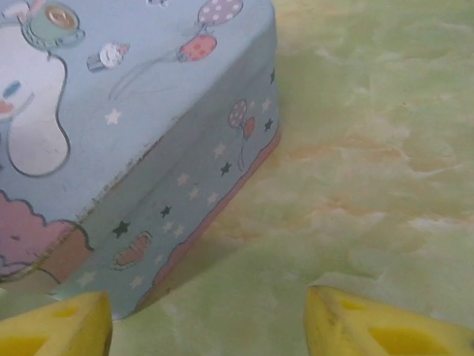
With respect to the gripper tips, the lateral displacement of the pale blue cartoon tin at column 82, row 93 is four centimetres to the left.
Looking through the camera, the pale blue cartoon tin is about thirteen centimetres away.
